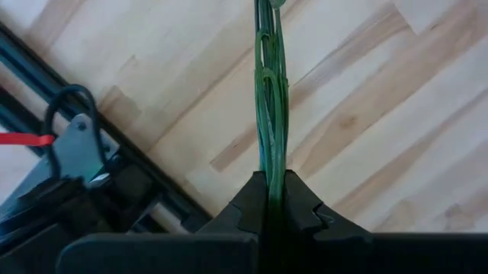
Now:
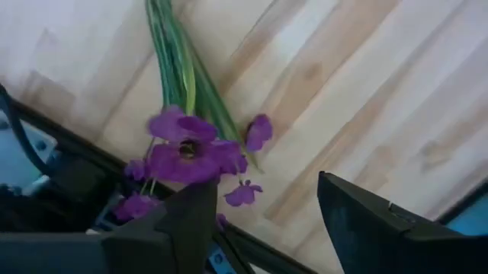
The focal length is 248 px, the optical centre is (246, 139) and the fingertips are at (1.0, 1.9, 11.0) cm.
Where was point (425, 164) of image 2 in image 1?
[447, 225]
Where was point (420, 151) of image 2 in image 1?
[444, 213]
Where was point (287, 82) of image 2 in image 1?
[323, 129]
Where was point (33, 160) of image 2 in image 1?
[99, 159]
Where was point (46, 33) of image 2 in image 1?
[132, 58]
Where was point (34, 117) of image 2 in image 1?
[105, 123]
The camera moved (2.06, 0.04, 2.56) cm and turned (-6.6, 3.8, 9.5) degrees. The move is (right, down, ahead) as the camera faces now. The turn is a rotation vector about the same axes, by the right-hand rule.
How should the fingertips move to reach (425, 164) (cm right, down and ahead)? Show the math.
In image 1: (447, 225)
Lens distortion: small
Without the rotation = (447, 225) rotated by (6.6, -3.8, -9.5) degrees = (425, 161)
Shift in y = 161 - 164 = -3 px, too small to triangulate
Depth ~ 26.9 cm
Right of the camera ~ 19.7 cm
Down from the camera ~ 2.7 cm
Offset = (right, down, depth) - fingertips = (19.7, 2.7, 26.9) - (1.0, 1.9, 11.0) = (18.7, 0.8, 15.9) cm
Would the fingertips close on that exact spot? no
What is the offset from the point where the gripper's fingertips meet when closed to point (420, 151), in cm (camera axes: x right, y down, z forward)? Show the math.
In image 1: (444, 213)
Lens distortion: small
Without the rotation = (444, 213) rotated by (6.6, -3.8, -9.5) degrees = (421, 150)
Shift in x = 421 - 420 = 1 px, too small to triangulate
Depth ~ 26.2 cm
Right of the camera ~ 18.7 cm
Down from the camera ~ 1.3 cm
Offset = (right, down, depth) - fingertips = (18.7, 1.3, 26.2) - (1.0, 1.9, 11.0) = (17.7, -0.6, 15.2) cm
Would the fingertips close on that exact spot? no
